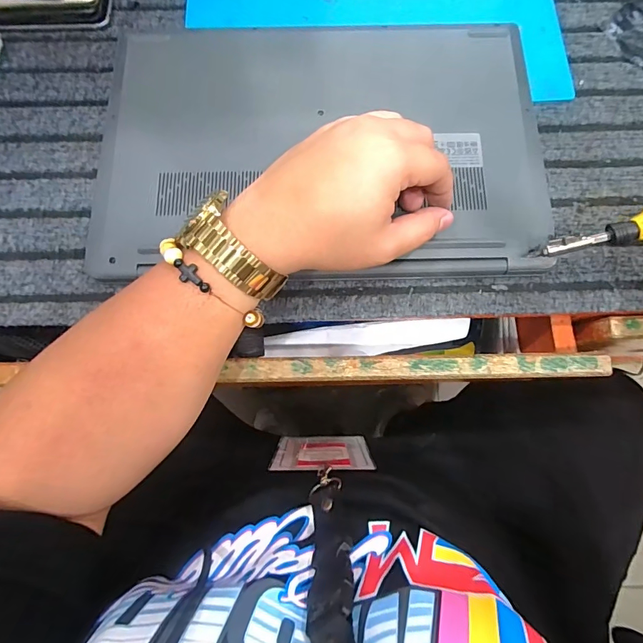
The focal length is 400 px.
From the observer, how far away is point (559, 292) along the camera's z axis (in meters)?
0.31

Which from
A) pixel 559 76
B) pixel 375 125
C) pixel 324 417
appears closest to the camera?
pixel 375 125

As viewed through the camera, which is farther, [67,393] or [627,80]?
[627,80]

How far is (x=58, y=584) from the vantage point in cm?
24.8

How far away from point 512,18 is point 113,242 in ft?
1.34

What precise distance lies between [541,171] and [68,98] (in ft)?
1.35

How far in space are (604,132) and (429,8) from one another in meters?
0.20

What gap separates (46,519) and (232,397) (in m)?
0.72

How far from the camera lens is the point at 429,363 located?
1.014 feet

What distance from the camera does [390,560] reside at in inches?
11.92

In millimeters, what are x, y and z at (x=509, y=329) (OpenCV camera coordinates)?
(183, 6, 390)

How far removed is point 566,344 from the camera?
0.33 m

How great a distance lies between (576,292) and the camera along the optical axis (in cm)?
31.0

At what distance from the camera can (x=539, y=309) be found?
1.015 ft

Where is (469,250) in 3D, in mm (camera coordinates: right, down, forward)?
(113, -55, 298)

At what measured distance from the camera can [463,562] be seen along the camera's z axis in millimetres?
305

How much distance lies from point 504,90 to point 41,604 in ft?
1.50

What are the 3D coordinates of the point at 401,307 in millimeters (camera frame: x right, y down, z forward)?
(63, -13, 313)

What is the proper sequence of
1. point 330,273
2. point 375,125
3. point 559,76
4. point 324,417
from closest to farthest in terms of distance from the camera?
point 375,125, point 330,273, point 559,76, point 324,417

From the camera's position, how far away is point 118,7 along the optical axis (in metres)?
0.36

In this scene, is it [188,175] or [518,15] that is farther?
[518,15]

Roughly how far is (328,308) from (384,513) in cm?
16.6

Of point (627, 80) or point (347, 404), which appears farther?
point (347, 404)
